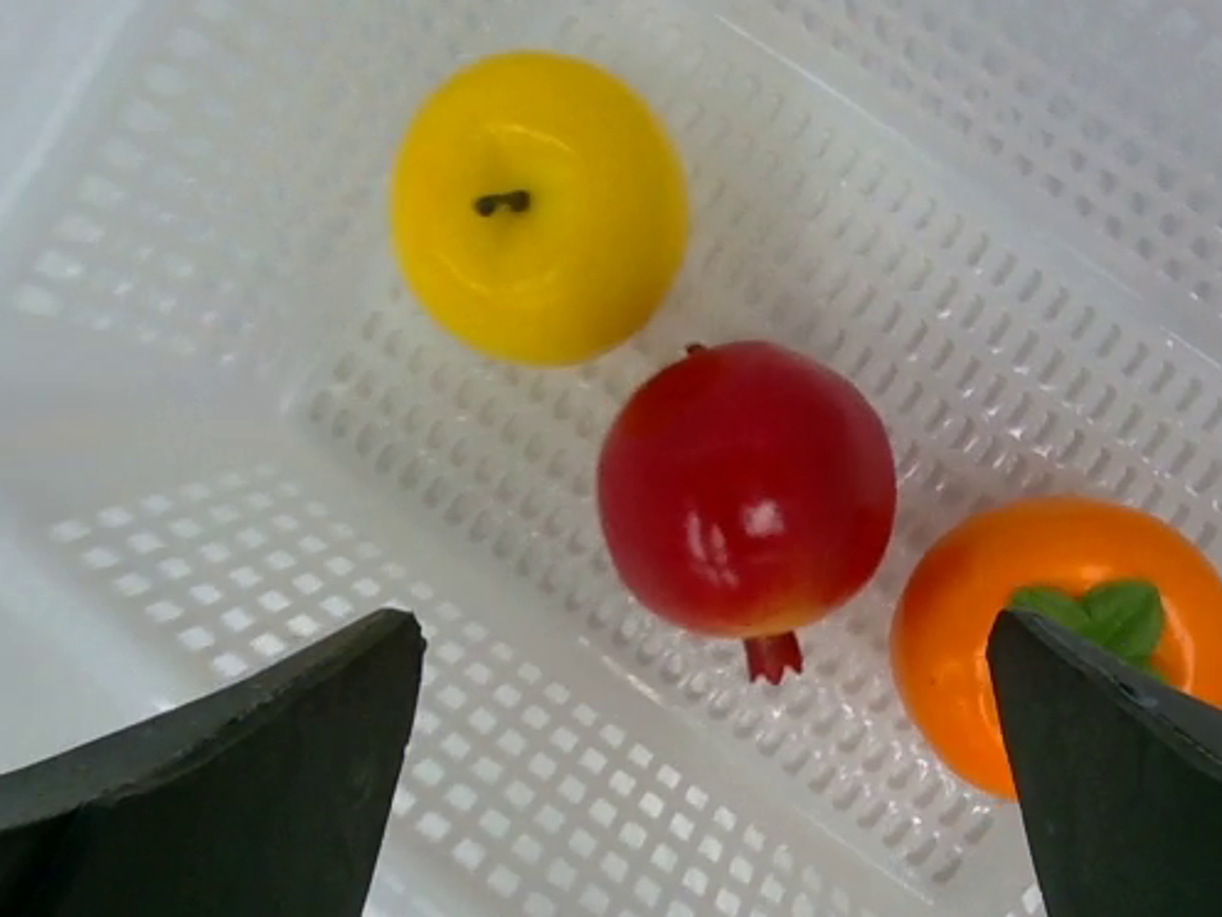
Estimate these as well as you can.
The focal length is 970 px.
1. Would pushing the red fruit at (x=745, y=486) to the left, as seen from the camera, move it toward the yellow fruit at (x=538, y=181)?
yes
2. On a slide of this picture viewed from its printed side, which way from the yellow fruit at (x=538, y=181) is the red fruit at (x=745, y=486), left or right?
right
